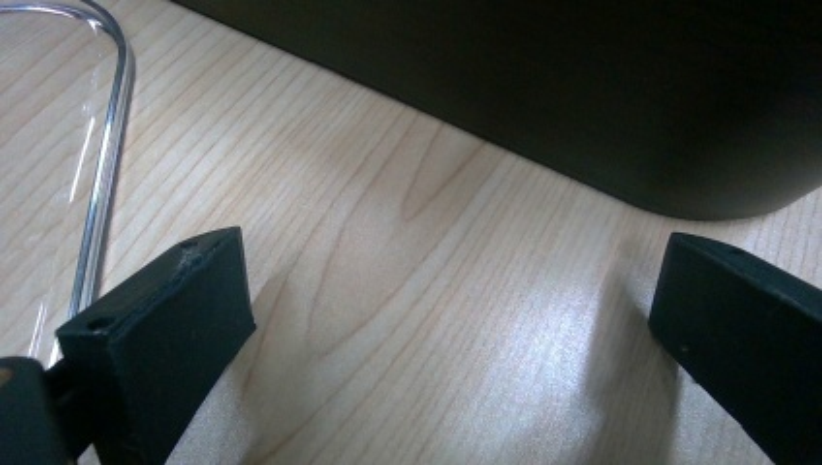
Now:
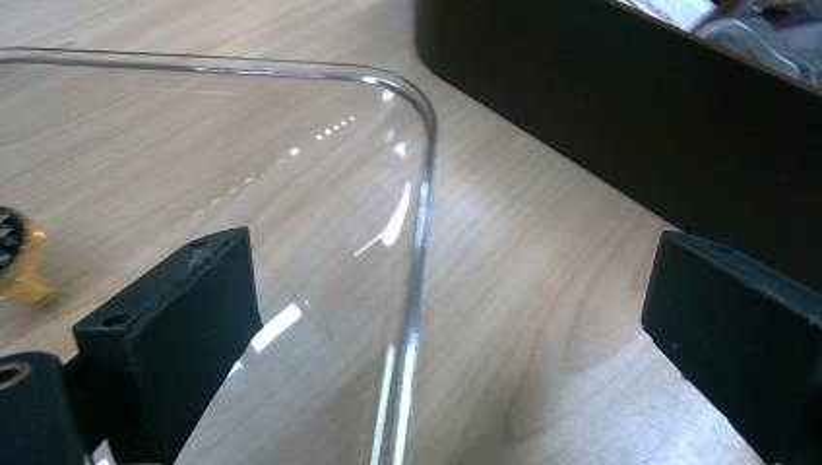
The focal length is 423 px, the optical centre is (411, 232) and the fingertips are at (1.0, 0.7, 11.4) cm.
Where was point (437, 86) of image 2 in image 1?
[141, 0]
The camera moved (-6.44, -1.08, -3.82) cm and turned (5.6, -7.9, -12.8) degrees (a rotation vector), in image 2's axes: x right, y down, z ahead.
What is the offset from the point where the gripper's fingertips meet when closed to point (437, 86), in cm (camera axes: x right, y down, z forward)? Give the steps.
In image 1: (141, 0)
Lens distortion: small
With the camera's turn undone = (141, 0) rotated by (-5.6, 7.9, 12.8) degrees = (273, 22)
Parallax in x = 273 - 437 = -164 px
Pixels from centre = 273 - 411 = -138 px
Depth = (focal length * move right - pixels from centre * move ahead) / parallax = (423 * (-6.44) - (-138) * (-3.82)) / (-164) = (-2724.12 - 527.16) / (-164) = -3251.28 / (-164) = 19.8 cm
Right of the camera = (x - centre x) * depth / focal length = (437 - 411) * 19.8 / 423 = 1.2 cm
Down from the camera = (y - centre y) * depth / focal length = (86 - 232) * 19.8 / 423 = -6.8 cm
From the fingertips = (right, down, depth) - fingertips = (1.2, -6.8, 19.8) - (1.0, 0.7, 11.4) = (0.2, -7.5, 8.4) cm
Between the fingers? no
